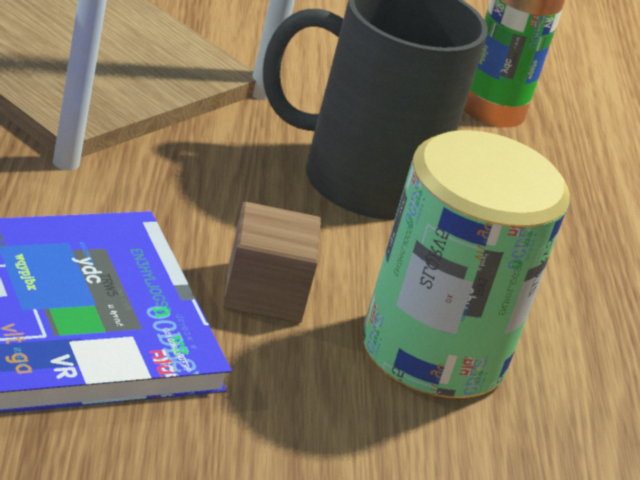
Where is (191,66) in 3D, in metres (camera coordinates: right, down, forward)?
(-0.075, -0.102, 0.988)

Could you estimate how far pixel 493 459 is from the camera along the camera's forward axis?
0.777 meters

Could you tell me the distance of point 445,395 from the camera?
799mm

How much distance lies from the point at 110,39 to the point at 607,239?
312 mm

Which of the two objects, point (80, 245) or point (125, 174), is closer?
point (80, 245)

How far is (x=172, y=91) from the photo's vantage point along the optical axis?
960 mm

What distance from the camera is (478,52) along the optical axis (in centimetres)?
88.3

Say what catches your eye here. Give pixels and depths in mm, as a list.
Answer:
- can [463,263]: 757 mm

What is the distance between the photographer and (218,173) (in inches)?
36.30

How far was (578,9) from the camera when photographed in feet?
3.928

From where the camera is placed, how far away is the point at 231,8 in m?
1.083

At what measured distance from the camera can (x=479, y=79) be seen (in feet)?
3.356

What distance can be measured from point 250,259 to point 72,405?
0.118 m

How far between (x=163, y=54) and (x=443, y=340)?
0.990ft

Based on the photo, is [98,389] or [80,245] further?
[80,245]

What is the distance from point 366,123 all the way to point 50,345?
0.227m

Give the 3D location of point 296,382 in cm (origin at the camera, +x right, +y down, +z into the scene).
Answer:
(-1.1, 6.7, 79.1)

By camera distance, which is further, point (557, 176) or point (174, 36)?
point (174, 36)
